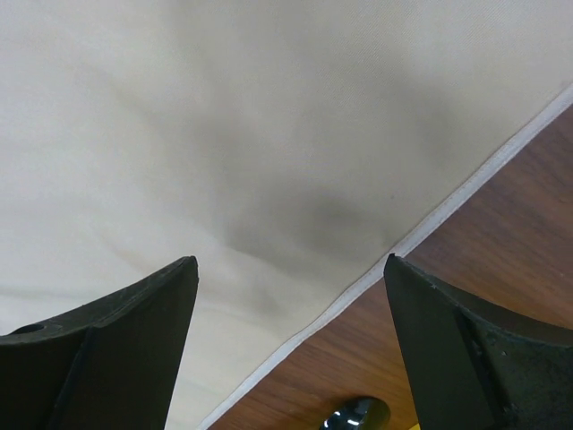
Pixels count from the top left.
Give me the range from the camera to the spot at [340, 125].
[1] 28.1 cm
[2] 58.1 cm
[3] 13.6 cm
[3] 13.6 cm
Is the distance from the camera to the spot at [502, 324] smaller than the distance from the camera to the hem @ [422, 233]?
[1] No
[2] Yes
[2] Yes
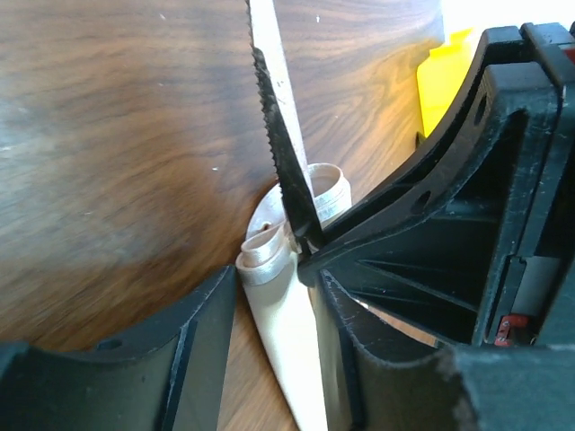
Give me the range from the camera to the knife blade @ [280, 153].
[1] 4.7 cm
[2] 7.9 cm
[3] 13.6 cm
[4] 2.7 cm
[3] 13.6 cm
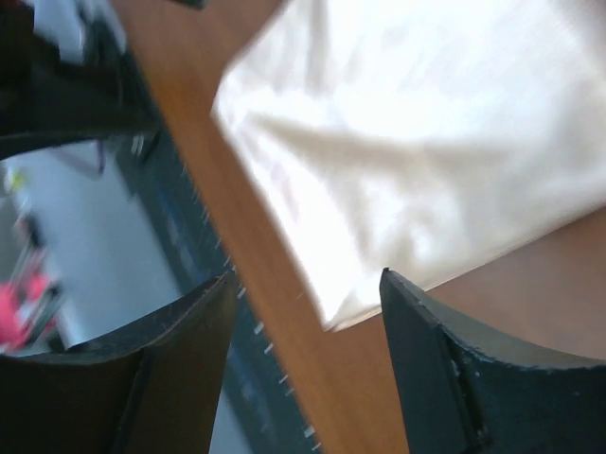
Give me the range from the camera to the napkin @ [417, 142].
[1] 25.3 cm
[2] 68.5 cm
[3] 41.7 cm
[1] 25.3 cm
